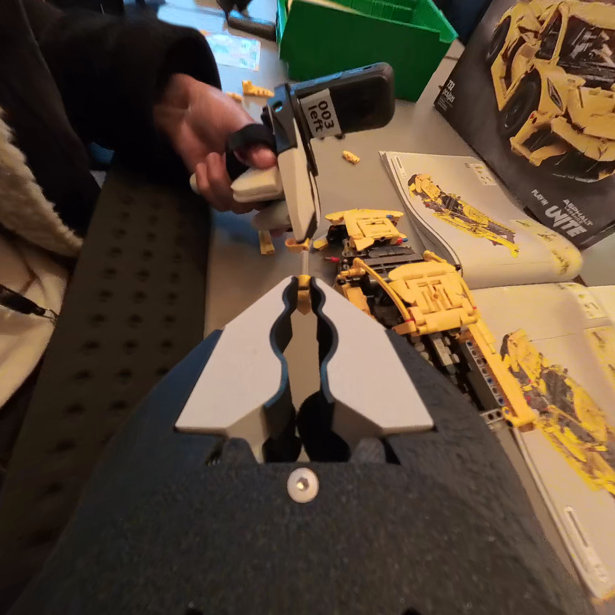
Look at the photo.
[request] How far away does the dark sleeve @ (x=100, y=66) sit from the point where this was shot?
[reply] Looks like 21.9 cm.
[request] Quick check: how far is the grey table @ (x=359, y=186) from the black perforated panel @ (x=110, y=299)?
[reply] My estimate is 32.7 cm.
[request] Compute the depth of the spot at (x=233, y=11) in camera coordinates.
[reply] Around 53.3 cm.
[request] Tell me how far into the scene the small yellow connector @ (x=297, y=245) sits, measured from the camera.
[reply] Roughly 17.1 cm from the viewpoint.
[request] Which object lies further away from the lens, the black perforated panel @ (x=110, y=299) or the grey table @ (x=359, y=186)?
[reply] The grey table is further.
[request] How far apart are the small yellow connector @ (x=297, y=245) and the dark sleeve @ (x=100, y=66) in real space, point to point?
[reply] Looks like 24.0 cm.
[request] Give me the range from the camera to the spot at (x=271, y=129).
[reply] That's 18.6 cm.
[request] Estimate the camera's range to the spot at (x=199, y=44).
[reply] Looks like 22.8 cm.
